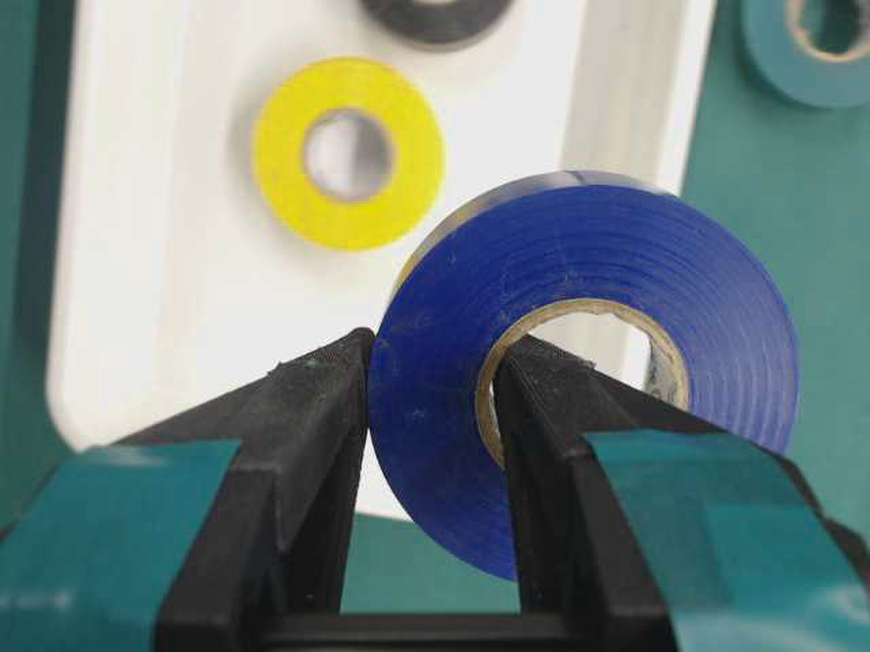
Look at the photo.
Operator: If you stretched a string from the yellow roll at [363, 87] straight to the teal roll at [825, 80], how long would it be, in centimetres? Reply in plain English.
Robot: The distance of the yellow roll at [363, 87] from the teal roll at [825, 80] is about 17.6 centimetres.
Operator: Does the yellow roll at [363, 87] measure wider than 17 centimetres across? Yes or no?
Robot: no
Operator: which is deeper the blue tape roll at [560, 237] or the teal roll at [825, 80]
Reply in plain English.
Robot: Between the blue tape roll at [560, 237] and the teal roll at [825, 80], the more distant from the lens is the teal roll.
